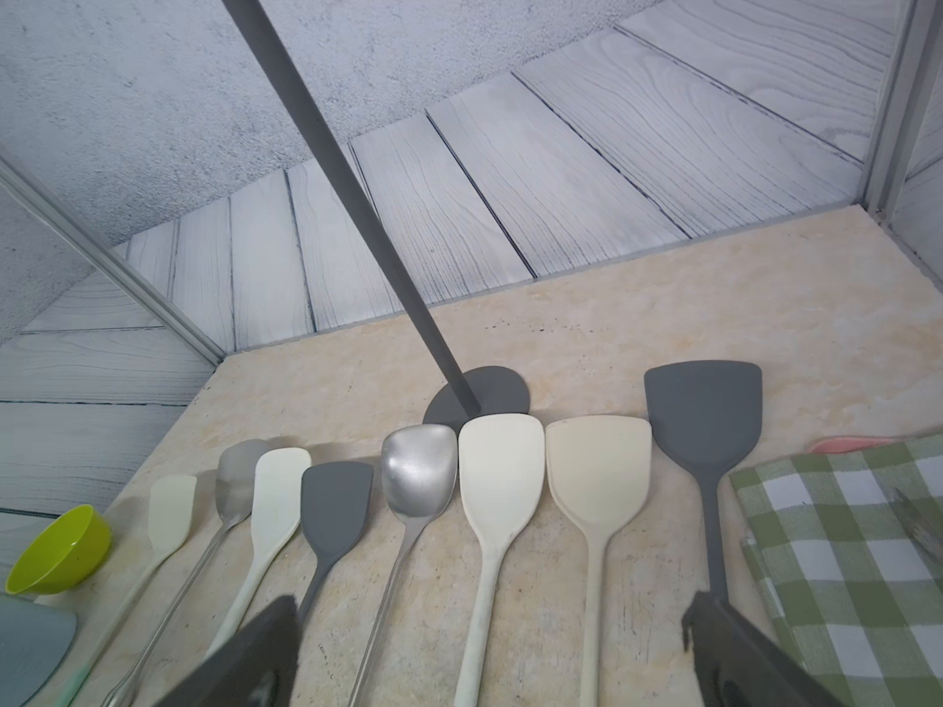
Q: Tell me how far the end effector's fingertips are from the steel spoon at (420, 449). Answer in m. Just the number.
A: 0.324
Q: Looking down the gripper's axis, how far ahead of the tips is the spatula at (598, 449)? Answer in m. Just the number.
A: 0.227
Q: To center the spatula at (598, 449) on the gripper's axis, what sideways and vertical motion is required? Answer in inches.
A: right by 3.4; down by 5.0
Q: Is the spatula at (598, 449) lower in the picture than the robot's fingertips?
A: no
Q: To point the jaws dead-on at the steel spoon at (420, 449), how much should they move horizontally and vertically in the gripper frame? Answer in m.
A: left by 0.083; down by 0.159
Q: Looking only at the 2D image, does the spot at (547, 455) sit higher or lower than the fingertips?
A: higher
